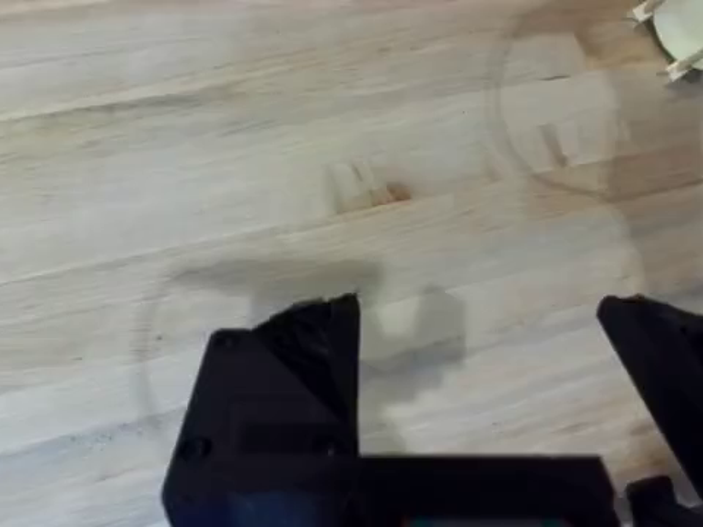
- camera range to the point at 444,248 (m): 0.507
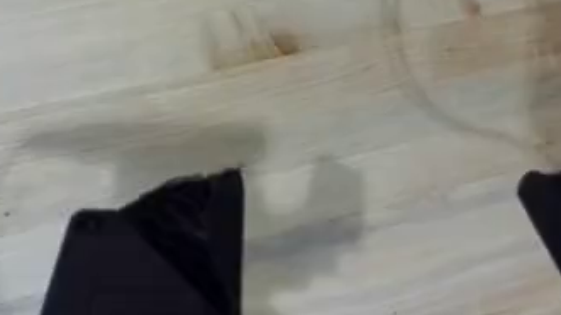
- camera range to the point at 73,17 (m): 0.467
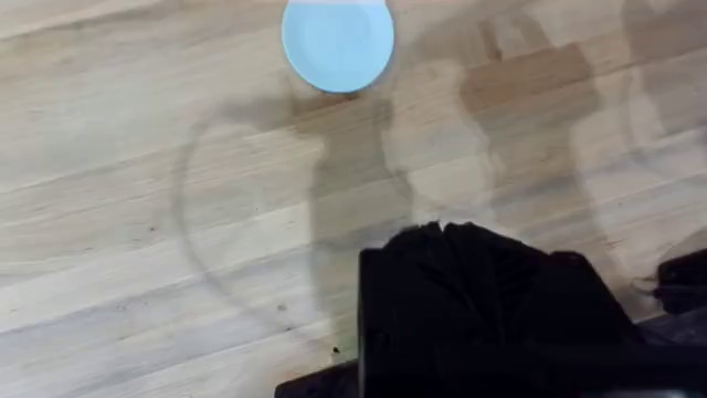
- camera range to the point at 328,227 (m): 0.448
